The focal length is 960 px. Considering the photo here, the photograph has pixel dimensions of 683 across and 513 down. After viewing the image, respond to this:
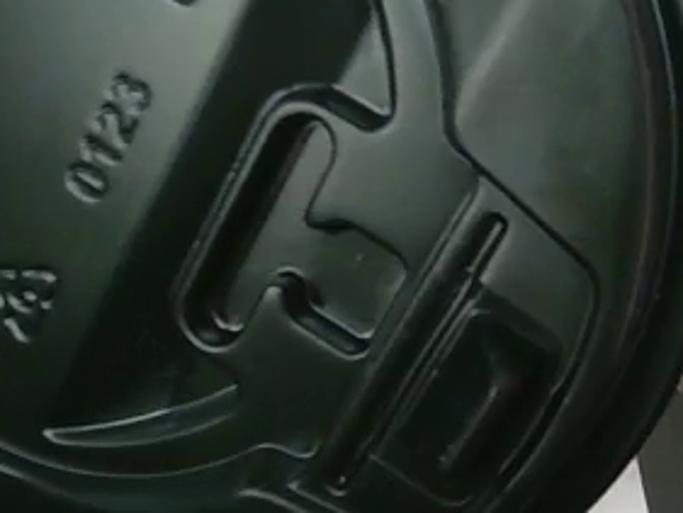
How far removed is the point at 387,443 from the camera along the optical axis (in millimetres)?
72

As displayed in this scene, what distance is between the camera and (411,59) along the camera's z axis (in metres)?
0.070

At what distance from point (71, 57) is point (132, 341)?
0.023 meters

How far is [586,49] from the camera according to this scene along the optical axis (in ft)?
0.222

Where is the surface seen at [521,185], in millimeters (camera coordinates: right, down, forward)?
(13, -5, 69)

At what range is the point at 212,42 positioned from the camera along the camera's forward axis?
7.4 cm

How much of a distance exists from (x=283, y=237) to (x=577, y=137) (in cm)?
2.3

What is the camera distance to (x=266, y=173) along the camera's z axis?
0.074 m

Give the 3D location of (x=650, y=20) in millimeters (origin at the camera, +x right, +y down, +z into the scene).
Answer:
(22, -17, 68)

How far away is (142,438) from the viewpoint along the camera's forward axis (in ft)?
0.252

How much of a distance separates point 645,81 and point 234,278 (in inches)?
1.35

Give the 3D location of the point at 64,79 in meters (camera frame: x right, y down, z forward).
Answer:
(-0.022, -0.014, 0.077)

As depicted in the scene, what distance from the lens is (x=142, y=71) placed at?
0.075 meters

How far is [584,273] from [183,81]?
0.034 metres

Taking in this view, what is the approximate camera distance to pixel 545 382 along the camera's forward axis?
7.0 cm

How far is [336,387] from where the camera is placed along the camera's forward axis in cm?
7.3

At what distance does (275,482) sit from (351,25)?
35 millimetres
